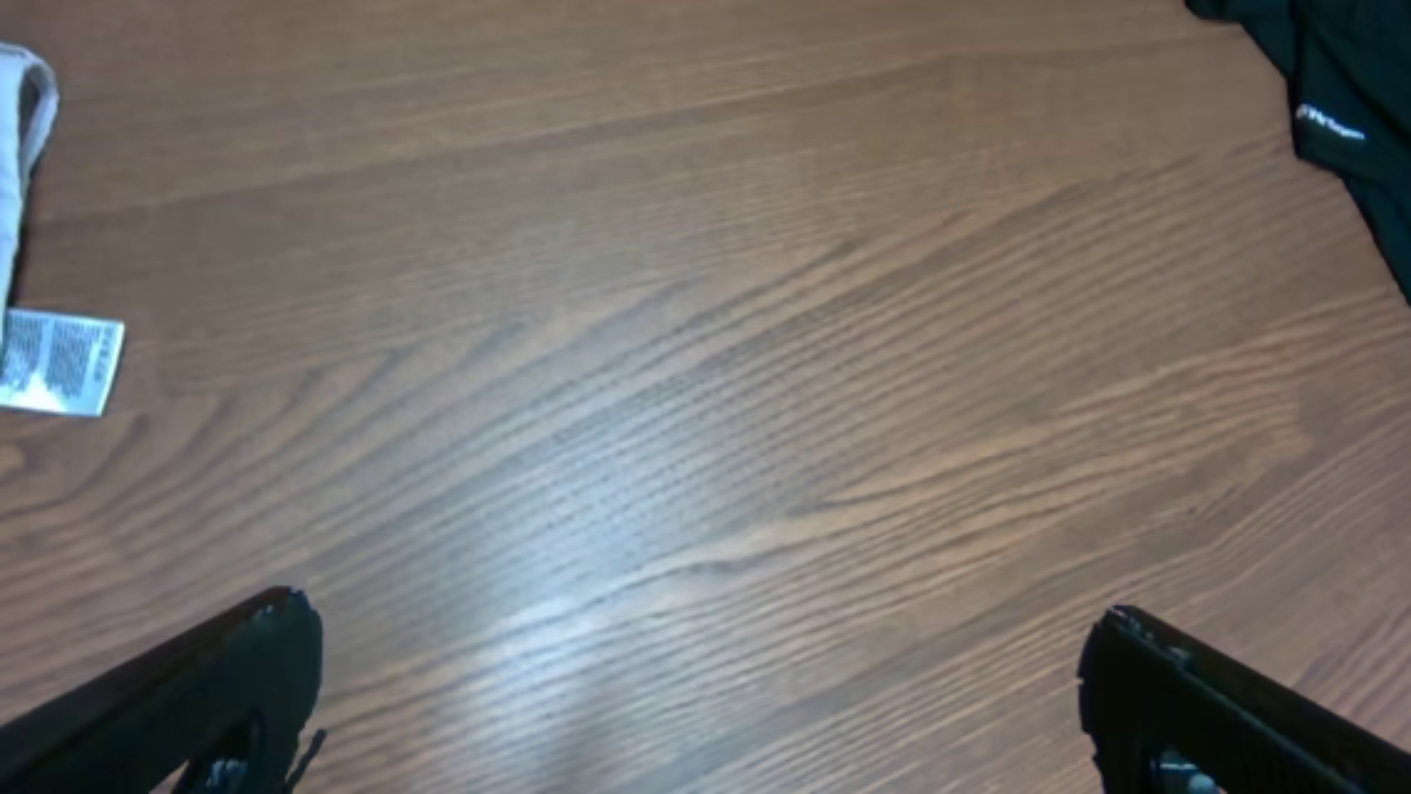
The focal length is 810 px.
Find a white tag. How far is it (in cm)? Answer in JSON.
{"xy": [63, 348], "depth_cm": 30.0}
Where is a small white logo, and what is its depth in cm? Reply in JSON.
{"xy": [1308, 112], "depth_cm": 55.8}
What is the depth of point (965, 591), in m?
0.369
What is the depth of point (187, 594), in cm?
28.7
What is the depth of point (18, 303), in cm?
30.6
